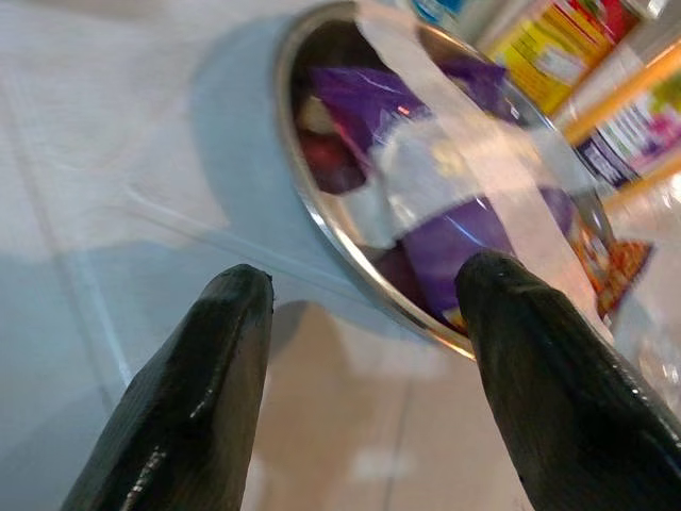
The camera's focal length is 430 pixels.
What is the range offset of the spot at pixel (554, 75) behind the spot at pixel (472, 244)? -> 8.9 cm
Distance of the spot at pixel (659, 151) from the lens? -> 21.1 cm
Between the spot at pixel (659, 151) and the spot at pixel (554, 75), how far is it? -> 6.6 cm
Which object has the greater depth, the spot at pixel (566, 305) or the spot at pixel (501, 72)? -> the spot at pixel (501, 72)
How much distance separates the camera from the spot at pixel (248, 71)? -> 15.8 cm
